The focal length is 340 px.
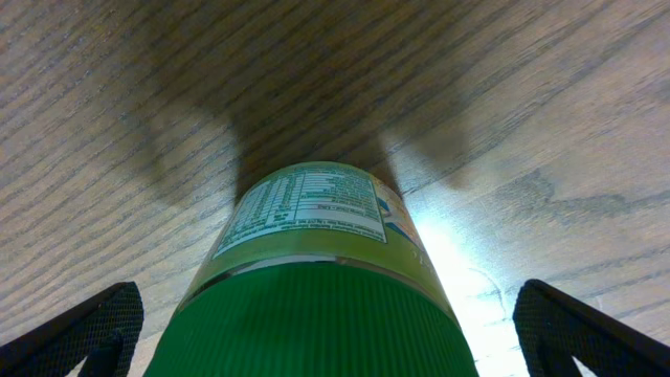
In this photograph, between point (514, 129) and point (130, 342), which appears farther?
point (514, 129)

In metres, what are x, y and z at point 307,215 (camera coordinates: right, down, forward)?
(-0.006, 0.006, 0.077)

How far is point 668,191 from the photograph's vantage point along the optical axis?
0.122 meters

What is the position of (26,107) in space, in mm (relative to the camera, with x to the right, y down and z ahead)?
(-101, -26, 111)

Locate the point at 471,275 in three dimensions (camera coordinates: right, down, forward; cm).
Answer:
(5.6, 3.6, 13.6)

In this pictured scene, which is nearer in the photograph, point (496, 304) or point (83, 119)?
point (83, 119)

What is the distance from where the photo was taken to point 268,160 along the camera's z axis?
11.8cm

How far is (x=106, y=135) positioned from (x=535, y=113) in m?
0.144

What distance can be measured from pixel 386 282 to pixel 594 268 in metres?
0.120

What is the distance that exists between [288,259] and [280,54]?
0.069m

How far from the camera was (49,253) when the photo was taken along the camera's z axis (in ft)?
0.435

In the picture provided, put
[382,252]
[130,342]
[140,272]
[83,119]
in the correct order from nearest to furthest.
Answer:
1. [382,252]
2. [130,342]
3. [83,119]
4. [140,272]

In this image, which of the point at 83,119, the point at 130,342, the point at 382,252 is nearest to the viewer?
the point at 382,252

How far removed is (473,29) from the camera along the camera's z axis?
0.334ft

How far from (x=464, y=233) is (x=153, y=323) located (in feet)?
0.443

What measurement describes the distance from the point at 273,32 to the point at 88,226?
0.330 ft

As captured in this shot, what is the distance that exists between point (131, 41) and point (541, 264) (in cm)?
16.6

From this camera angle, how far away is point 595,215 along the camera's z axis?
0.126 metres

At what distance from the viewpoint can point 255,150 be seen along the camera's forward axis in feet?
0.382

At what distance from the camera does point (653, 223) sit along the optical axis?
0.127m

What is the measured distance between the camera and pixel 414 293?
6.4cm

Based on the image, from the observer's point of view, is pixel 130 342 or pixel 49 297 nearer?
pixel 130 342

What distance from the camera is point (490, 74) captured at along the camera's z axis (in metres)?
0.107
